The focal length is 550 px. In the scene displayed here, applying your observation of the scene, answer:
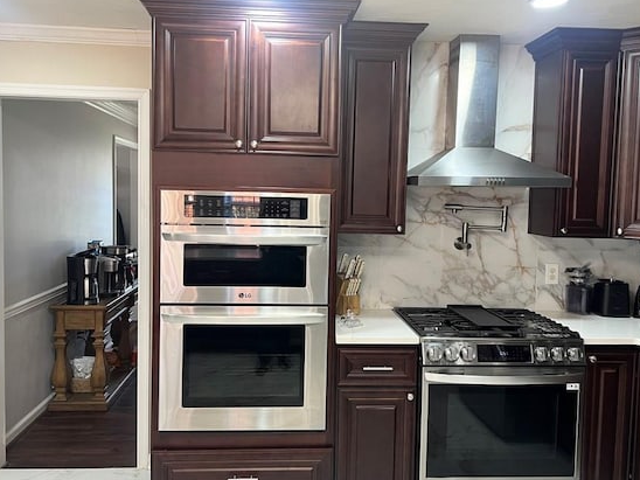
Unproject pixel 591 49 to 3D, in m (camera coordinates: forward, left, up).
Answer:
(2.86, -1.40, 0.98)

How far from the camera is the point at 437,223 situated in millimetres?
3209

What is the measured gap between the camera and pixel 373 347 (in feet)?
8.49

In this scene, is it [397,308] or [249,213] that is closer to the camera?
[249,213]

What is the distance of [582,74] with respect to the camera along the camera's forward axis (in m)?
2.88

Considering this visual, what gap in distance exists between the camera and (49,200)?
13.0ft

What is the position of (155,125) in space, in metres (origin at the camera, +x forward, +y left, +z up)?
(2.44, 0.74, 0.51)

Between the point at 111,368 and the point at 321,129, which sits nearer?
the point at 321,129

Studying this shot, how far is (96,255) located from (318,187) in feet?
7.97

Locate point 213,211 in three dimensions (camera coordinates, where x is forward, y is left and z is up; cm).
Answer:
(246, 48, 13)

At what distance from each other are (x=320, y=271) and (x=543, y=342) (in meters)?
1.09

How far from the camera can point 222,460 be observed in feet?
8.34

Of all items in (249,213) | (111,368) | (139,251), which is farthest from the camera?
(111,368)

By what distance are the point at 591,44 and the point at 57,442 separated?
3841 mm

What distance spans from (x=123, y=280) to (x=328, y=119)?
2748 millimetres

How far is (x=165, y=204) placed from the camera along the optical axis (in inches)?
96.2

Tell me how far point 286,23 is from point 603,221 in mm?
1939

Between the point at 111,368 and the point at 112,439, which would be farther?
the point at 111,368

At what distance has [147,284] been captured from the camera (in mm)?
3071

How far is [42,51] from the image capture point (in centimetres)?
291

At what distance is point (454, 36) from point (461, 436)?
206cm

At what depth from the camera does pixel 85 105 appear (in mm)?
4528

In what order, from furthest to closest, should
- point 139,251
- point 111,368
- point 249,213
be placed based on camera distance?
point 111,368 → point 139,251 → point 249,213
